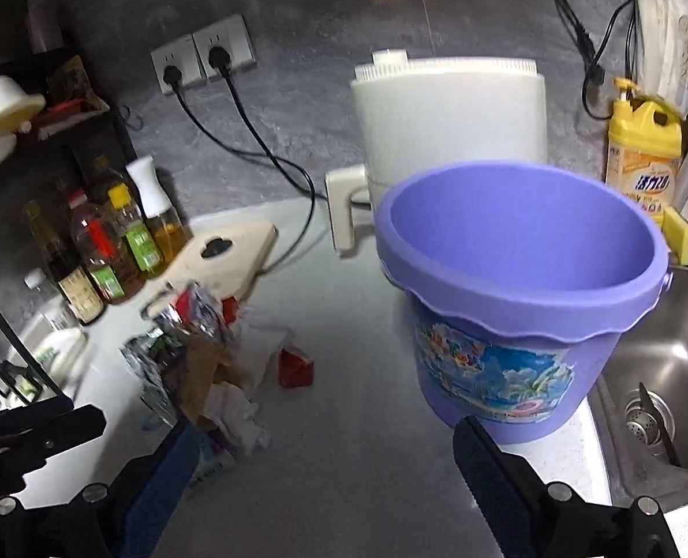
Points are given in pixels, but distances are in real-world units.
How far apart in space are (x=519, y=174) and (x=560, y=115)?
12.20 inches

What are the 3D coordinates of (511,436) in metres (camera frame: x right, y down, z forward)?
(0.125, 0.111, 0.220)

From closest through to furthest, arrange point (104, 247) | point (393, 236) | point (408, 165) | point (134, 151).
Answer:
point (393, 236) → point (408, 165) → point (104, 247) → point (134, 151)

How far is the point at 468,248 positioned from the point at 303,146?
1.161 ft

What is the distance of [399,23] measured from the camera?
0.412 m

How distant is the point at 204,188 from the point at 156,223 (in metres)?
0.110

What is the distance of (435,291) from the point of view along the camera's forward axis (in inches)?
6.49

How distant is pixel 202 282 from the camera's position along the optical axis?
0.484 meters

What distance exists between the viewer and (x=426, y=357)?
0.769 feet

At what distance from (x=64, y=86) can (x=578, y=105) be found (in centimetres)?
89.8

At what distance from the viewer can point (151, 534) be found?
61 millimetres

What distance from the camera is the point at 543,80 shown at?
26.1 centimetres

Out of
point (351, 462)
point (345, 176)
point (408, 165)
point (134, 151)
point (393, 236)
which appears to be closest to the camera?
point (393, 236)

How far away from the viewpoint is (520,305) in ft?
0.451

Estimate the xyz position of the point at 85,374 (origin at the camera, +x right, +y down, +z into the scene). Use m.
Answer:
(-0.380, 0.129, 0.405)

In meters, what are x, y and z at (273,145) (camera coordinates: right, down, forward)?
(-0.112, -0.224, 0.551)

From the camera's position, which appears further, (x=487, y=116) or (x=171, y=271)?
(x=171, y=271)

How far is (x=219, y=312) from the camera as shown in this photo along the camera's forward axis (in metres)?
0.408

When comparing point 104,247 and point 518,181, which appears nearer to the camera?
point 518,181

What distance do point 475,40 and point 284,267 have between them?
0.456 meters

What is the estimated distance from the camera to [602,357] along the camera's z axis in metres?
0.168

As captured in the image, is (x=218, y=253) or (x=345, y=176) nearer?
(x=345, y=176)

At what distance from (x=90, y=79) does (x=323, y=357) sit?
67.5cm
